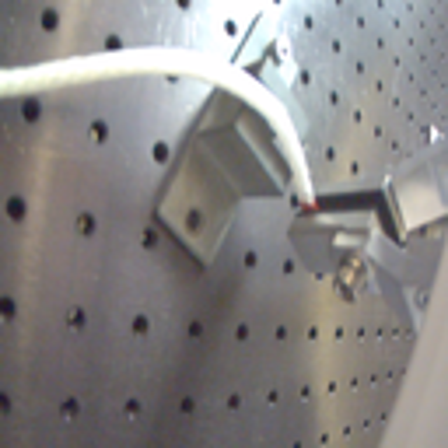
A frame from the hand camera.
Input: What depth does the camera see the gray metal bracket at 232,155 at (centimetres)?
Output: 13.6
